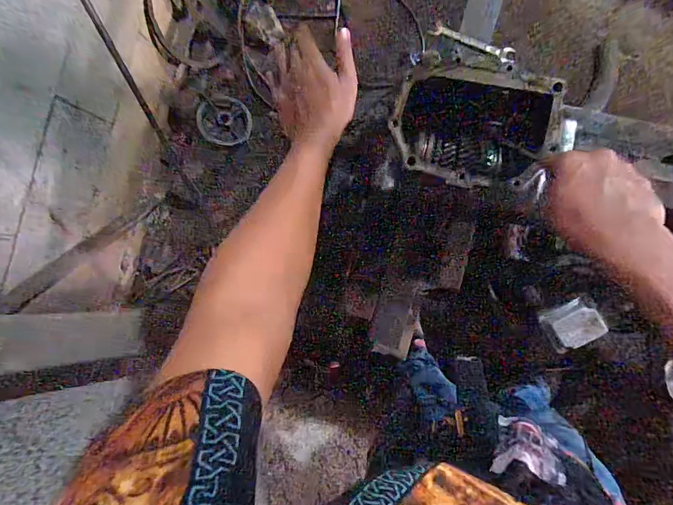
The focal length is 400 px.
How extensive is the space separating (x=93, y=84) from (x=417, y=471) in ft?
3.73

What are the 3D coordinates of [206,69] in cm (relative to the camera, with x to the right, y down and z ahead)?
(-42.0, -59.2, 129.3)

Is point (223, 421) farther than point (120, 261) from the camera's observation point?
No

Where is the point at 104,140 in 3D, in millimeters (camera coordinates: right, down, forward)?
(-626, -301, 1077)

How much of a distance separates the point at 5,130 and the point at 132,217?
1.478 feet

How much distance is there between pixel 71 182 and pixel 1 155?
0.633 ft

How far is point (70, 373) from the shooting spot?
0.94m

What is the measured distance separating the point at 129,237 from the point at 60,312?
28.9cm

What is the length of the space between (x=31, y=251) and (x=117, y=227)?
0.907 ft

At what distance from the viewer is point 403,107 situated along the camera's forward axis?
0.50 metres

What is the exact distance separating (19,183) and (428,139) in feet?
2.96

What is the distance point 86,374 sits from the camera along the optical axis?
0.95 m

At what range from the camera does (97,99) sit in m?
1.03

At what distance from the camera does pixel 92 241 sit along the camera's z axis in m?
1.15

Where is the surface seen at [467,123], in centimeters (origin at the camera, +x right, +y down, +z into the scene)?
(17.0, -16.7, 51.7)

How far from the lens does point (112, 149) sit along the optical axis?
3.646 ft

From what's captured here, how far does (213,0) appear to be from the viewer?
1.24 m

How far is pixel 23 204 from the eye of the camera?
0.91 metres

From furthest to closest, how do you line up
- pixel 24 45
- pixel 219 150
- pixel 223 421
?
pixel 219 150
pixel 24 45
pixel 223 421

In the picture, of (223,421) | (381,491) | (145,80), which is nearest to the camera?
(223,421)

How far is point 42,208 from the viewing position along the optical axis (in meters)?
0.96

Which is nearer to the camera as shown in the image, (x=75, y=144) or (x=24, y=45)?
(x=24, y=45)

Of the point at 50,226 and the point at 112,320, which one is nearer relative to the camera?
the point at 50,226
